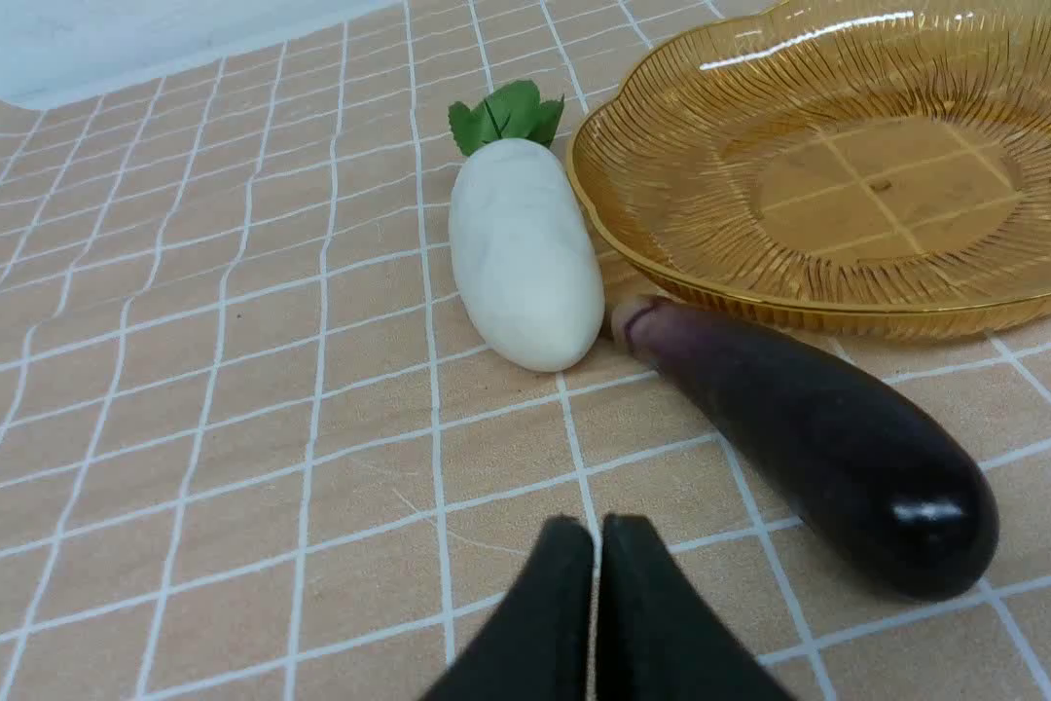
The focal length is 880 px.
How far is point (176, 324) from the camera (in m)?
0.405
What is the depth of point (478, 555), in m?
0.271
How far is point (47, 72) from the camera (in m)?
0.679
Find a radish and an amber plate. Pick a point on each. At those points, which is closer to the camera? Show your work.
Radish: pixel (521, 246), depth ≈ 30.0 cm
Amber plate: pixel (893, 168), depth ≈ 37.1 cm
Depths: 30.0 < 37.1
Closer: radish
